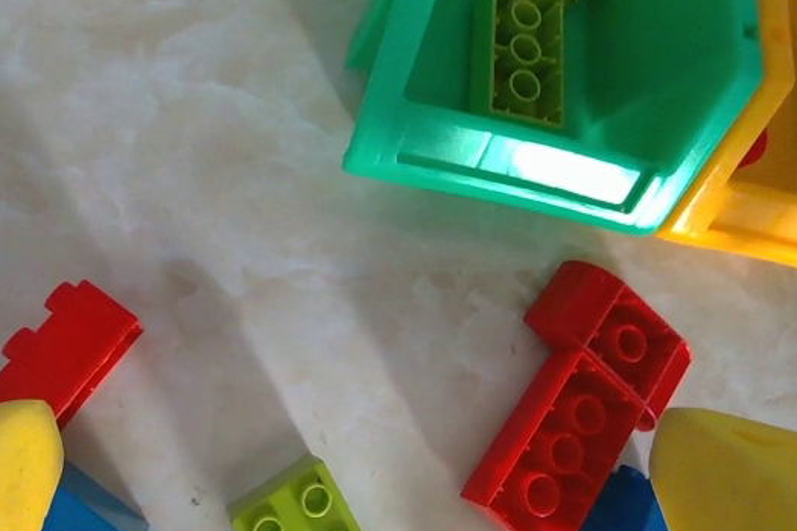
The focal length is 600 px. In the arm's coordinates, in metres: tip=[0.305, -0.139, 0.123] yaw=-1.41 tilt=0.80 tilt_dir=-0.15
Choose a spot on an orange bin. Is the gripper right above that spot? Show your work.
Orange bin: at (764, 221)
Where the gripper would land: (250, 416)
Offset right in the image ≈ 0.184 m
Offset up in the image ≈ 0.071 m
Image right, in the arm's axes = (cos(yaw), sin(yaw)) = (cos(-1.41), sin(-1.41)) = (0.160, -0.987)
Image up, in the arm's axes = (-sin(yaw), cos(yaw)) = (0.987, 0.160)
Move = offset right × image right + offset up × image up = 0.184 × (0.160, -0.987) + 0.071 × (0.987, 0.160) = (0.100, -0.170) m
Target = tip + move = (0.305, -0.139) + (0.100, -0.170) = (0.405, -0.309) m
Length of the move = √(0.100² + (-0.170)²) = 0.197 m
Lined up (within 0.02 m)? 0.197 ≥ 0.02, so no
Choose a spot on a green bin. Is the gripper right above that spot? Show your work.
Green bin: at (513, 174)
Where the gripper would land: (250, 416)
Offset right in the image ≈ 0.081 m
Offset up in the image ≈ 0.080 m
Image right, in the arm's axes = (cos(yaw), sin(yaw)) = (cos(-1.41), sin(-1.41)) = (0.160, -0.987)
Image up, in the arm's axes = (-sin(yaw), cos(yaw)) = (0.987, 0.160)
Move = offset right × image right + offset up × image up = 0.081 × (0.160, -0.987) + 0.080 × (0.987, 0.160) = (0.092, -0.067) m
Target = tip + move = (0.305, -0.139) + (0.092, -0.067) = (0.397, -0.206) m
Length of the move = √(0.092² + (-0.067)²) = 0.114 m
Lined up (within 0.02 m)? 0.114 ≥ 0.02, so no
